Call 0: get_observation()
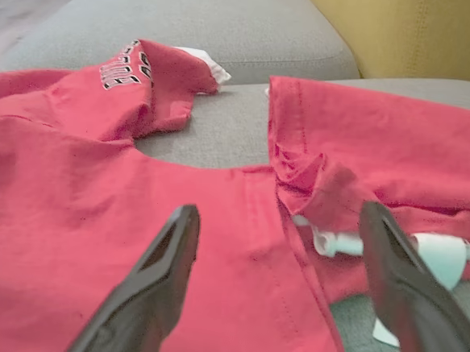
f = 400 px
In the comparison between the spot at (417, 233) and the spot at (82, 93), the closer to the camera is the spot at (417, 233).
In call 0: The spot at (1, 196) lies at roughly 21.9 centimetres from the camera.
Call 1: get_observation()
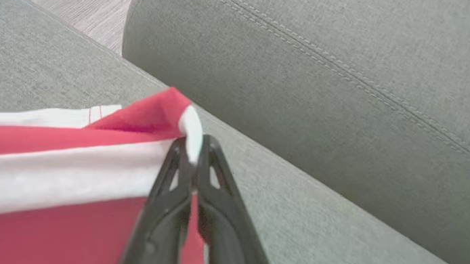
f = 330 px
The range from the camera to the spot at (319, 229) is 18.9 centimetres.
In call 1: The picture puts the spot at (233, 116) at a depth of 35.0 centimetres.
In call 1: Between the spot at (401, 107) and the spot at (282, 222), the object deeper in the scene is the spot at (401, 107).
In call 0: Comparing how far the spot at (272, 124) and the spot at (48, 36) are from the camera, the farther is the spot at (48, 36).
